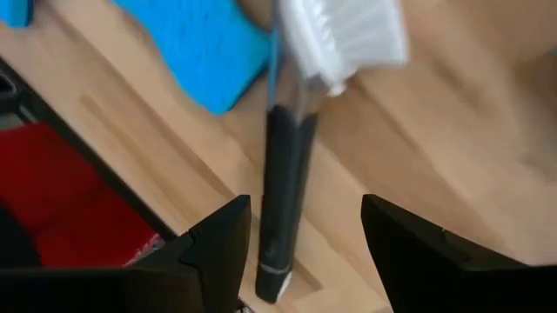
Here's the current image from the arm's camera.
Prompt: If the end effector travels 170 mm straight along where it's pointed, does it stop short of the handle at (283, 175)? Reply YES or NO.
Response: NO

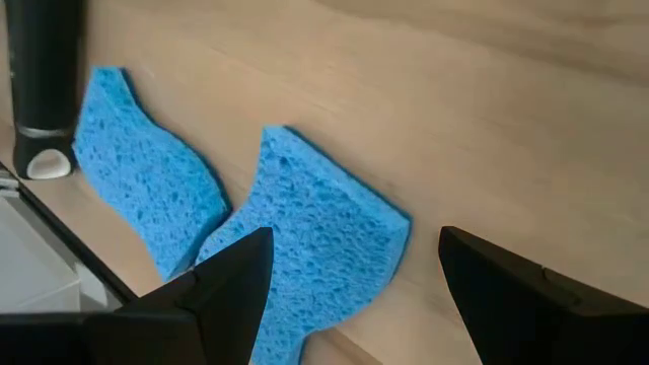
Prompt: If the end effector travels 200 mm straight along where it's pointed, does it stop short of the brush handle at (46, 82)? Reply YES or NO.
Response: NO

